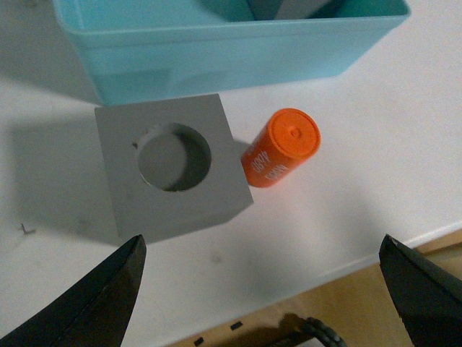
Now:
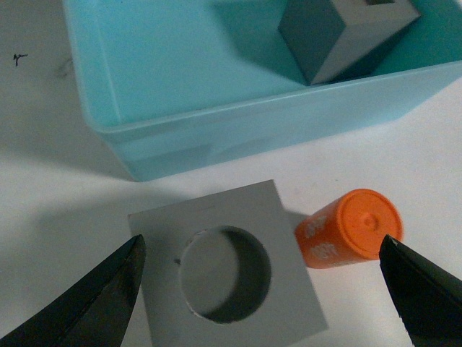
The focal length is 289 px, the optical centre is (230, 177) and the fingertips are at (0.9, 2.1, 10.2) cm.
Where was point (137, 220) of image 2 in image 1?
[102, 113]
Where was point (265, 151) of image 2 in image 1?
[220, 90]
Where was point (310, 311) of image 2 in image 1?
[241, 192]
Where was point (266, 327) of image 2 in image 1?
[204, 197]
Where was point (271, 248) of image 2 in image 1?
[212, 141]
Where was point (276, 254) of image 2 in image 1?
[216, 147]
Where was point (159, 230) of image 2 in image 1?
[120, 121]
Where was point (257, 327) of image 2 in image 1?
[197, 198]
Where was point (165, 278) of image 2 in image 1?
[124, 155]
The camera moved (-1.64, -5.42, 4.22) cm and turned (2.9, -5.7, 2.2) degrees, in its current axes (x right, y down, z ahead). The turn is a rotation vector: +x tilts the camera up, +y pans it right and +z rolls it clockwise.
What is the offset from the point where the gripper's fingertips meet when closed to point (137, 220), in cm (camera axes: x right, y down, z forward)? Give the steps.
Same point in image 1: (102, 113)
Lens distortion: small
Without the rotation = (102, 113) rotated by (-2.9, 5.7, -2.2) degrees = (134, 134)
Shift in y = 134 - 220 = -86 px
Pixels from centre = 134 - 177 = -43 px
Depth = (focal length * move down - pixels from centre * move ahead) / shift = (289 * (-5.42) - (-43) * 4.22) / (-86) = (-1566.38 - (-181.46)) / (-86) = -1384.92 / (-86) = 16.1 cm
Right of the camera = (x - centre x) * depth / focal length = (137 - 230) * 16.1 / 289 = -5.2 cm
Down from the camera = (y - centre y) * depth / focal length = (220 - 177) * 16.1 / 289 = 2.4 cm
Offset = (right, down, depth) - fingertips = (-5.2, 2.4, 16.1) - (0.9, 2.1, 10.2) = (-6.1, 0.3, 5.9) cm
Would the fingertips close on that exact spot? no
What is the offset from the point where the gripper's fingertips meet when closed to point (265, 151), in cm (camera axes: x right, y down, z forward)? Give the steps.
Same point in image 1: (220, 90)
Lens distortion: small
Without the rotation = (220, 90) rotated by (-2.9, 5.7, -2.2) degrees = (246, 106)
Shift in y = 106 - 151 = -45 px
Pixels from centre = 106 - 177 = -71 px
Depth = (focal length * move down - pixels from centre * move ahead) / shift = (289 * (-5.42) - (-71) * 4.22) / (-45) = (-1566.38 - (-299.62)) / (-45) = -1266.76 / (-45) = 28.2 cm
Right of the camera = (x - centre x) * depth / focal length = (265 - 230) * 28.2 / 289 = 3.4 cm
Down from the camera = (y - centre y) * depth / focal length = (151 - 177) * 28.2 / 289 = -2.5 cm
Offset = (right, down, depth) - fingertips = (3.4, -2.5, 28.2) - (0.9, 2.1, 10.2) = (2.5, -4.6, 18.0) cm
Would the fingertips close on that exact spot? no
